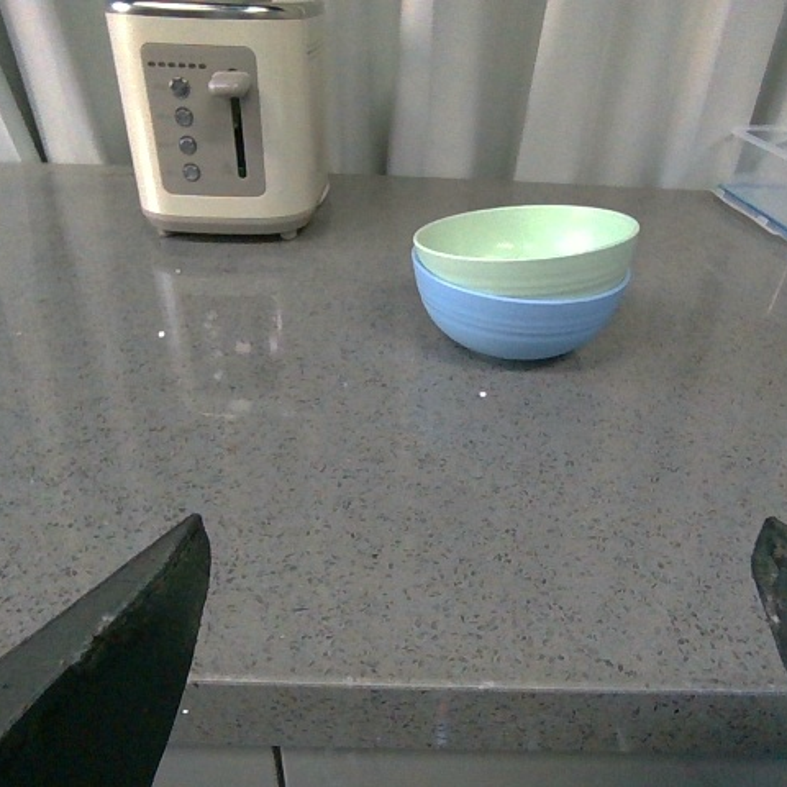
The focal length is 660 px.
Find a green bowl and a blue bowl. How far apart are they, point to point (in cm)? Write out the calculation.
Green bowl: at (507, 241), depth ≈ 45.1 cm
Blue bowl: at (515, 328), depth ≈ 36.5 cm
Difference in the image plane ≈ 7.0 cm
Depth difference = 45.1 − 36.5 = 8.6 cm
Distance = √(difference in the image plane² + depth difference²) = √(7.0² + 8.6²) = 11.1 cm
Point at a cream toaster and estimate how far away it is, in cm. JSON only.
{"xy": [220, 77], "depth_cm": 48.0}
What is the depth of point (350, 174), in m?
0.80
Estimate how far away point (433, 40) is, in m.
0.71
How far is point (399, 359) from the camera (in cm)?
40.8
